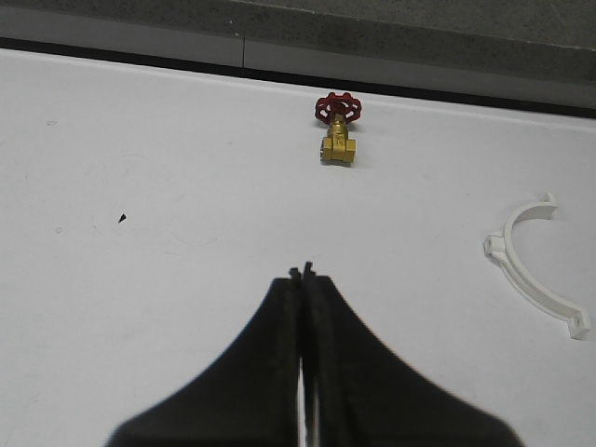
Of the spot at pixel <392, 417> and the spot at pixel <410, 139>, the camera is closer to the spot at pixel <392, 417>.
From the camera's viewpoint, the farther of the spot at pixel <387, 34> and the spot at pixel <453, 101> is the spot at pixel <453, 101>.
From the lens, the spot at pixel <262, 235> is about 0.420 meters away.
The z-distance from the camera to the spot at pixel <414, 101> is 0.575 meters.
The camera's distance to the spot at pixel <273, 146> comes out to 0.496 meters.
